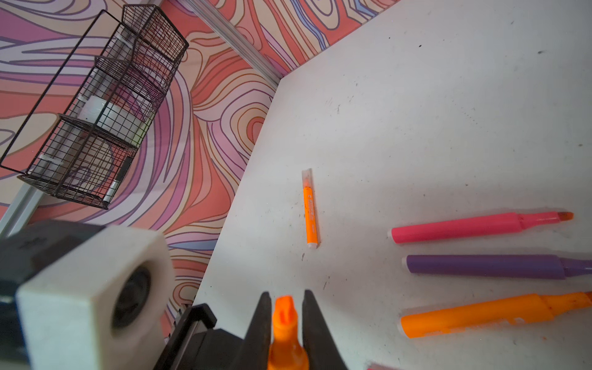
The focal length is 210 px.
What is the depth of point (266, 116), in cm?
65.8
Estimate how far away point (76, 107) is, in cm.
42.2
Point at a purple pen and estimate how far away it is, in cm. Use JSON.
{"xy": [447, 265], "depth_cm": 17.8}
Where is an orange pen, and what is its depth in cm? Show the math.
Position in the image: (307, 174)
Edges: (305, 170), (313, 247)
Apparent size = √((313 − 305)² + (247 − 170)²) = 77 px
Real size ≈ 13.4 cm
Depth = focal length × real size ÷ apparent size = 210 × 13.4 ÷ 77 = 36.5 cm
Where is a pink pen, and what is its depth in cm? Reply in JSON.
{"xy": [510, 222], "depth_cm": 15.9}
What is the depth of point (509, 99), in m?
0.201
